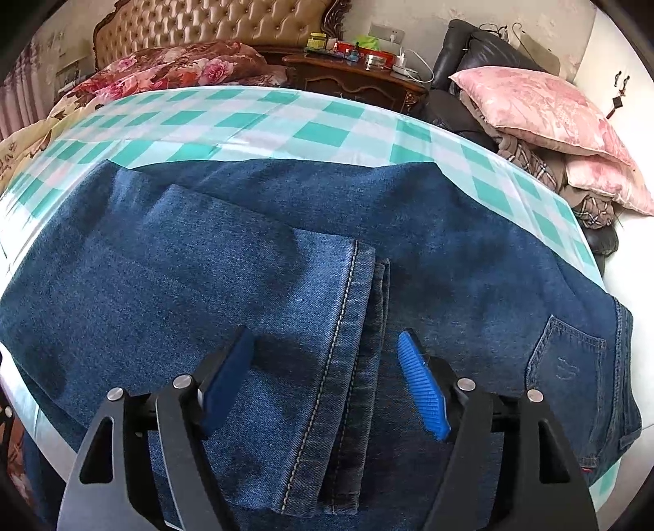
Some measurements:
1. What's the distance to the spot at 213,381 from the camera position? Answer in m.
Maybe 0.070 m.
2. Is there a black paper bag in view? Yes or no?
No
3. Report the point-to-point distance between the spot at 358,213 and the teal-and-white checked cloth at 245,119. Answer in m.
About 0.240 m.
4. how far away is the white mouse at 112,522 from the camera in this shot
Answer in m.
This photo doesn't show any white mouse.
5. Any wooden nightstand in view? Yes or no?
Yes
